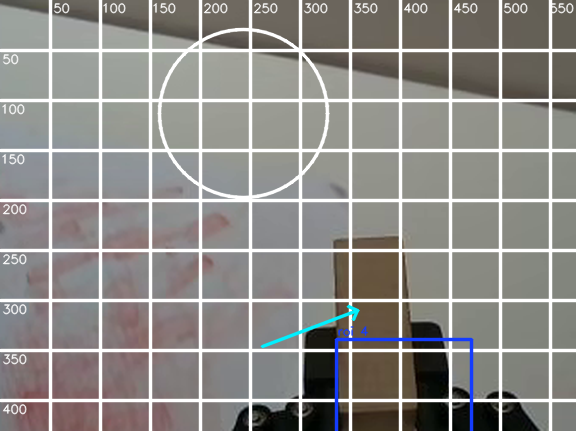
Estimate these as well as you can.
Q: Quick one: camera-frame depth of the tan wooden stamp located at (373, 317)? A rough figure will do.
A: 161 millimetres
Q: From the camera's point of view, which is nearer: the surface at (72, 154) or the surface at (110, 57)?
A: The surface at (72, 154)
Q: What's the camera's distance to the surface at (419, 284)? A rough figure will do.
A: 309 millimetres
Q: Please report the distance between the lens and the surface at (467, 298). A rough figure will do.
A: 302 millimetres
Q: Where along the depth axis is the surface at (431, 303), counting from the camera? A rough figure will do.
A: 302 millimetres
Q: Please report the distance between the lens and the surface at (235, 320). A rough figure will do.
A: 305 millimetres
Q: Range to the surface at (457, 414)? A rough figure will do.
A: 142 millimetres
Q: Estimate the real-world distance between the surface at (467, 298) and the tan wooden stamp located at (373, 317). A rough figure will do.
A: 154 millimetres
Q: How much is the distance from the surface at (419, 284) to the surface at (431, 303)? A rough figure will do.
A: 11 millimetres
